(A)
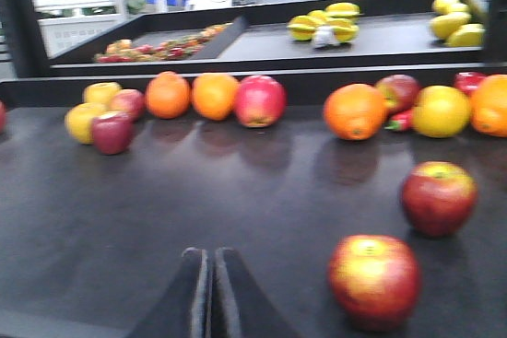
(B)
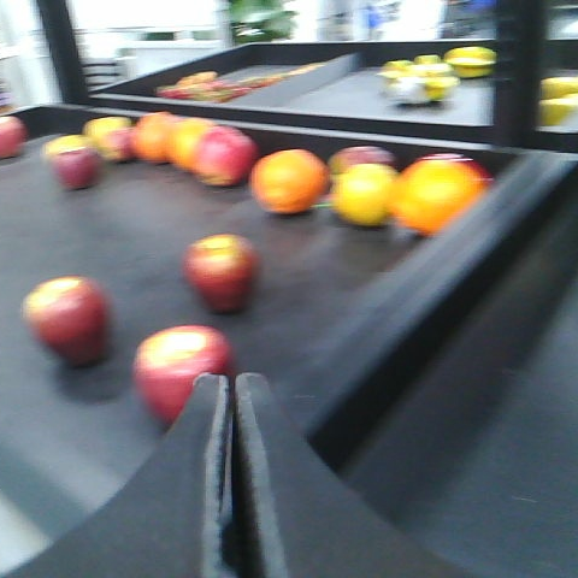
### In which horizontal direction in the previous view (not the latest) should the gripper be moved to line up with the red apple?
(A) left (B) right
B

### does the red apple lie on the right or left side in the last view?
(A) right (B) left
B

